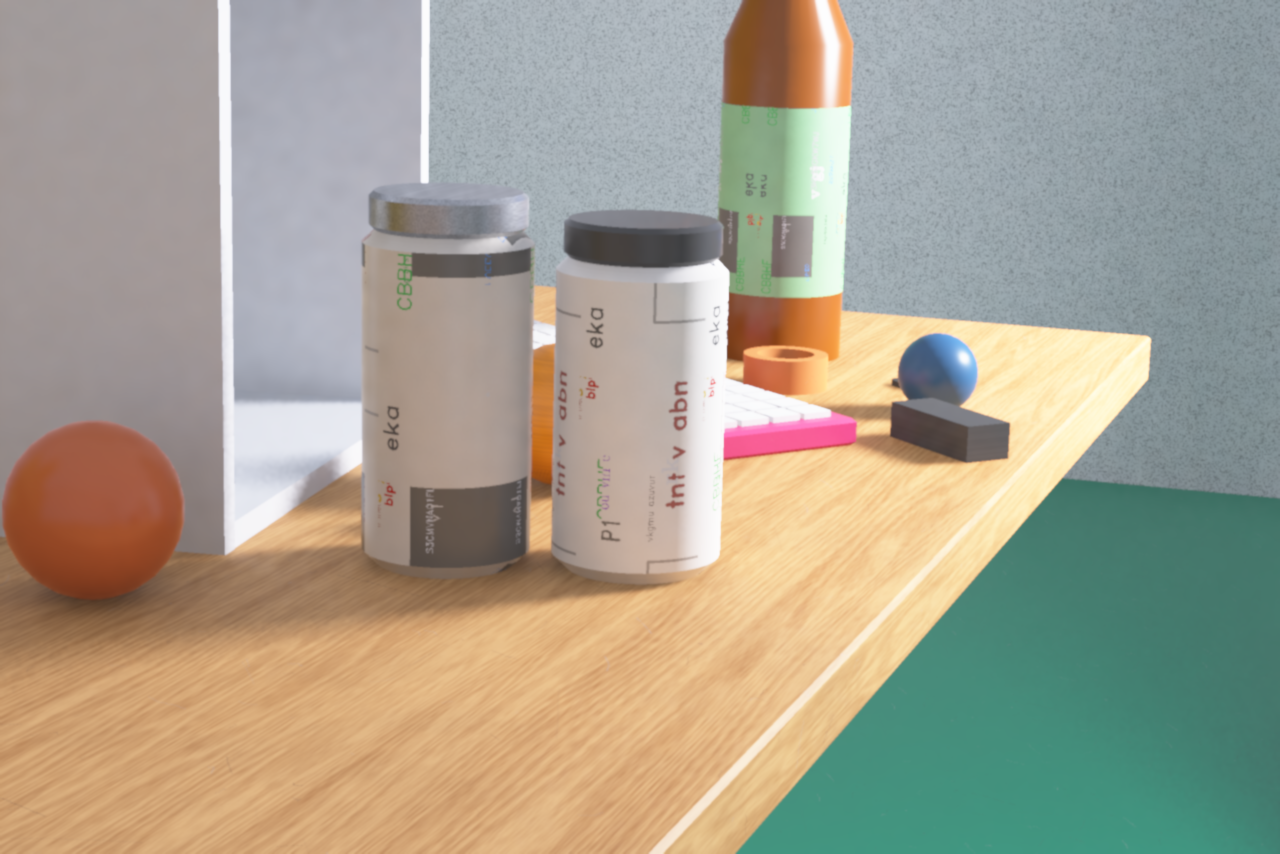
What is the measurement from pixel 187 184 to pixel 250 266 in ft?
0.939

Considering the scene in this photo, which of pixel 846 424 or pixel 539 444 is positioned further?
pixel 846 424

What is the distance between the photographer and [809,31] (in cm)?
135.6

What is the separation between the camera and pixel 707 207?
4.416 m

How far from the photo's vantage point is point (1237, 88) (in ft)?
13.416

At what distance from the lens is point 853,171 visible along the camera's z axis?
432.0 centimetres

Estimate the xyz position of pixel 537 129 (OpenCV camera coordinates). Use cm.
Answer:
(-19.4, -56.4, 448.7)

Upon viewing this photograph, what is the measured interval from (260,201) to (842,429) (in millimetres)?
316

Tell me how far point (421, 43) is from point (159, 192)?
0.271 m

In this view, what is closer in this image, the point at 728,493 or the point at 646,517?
the point at 646,517

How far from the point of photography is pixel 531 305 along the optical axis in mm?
925

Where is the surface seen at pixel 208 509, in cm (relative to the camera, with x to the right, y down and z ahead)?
(-17.3, 3.3, 94.9)

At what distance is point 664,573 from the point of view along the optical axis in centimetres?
92.1

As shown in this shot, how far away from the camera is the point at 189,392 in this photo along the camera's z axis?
3.086 feet

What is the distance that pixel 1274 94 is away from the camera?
13.362ft

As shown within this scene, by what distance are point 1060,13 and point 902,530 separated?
10.790ft

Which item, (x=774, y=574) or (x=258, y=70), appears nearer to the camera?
(x=774, y=574)

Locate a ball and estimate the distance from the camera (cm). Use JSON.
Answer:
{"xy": [938, 369], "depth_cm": 124.2}
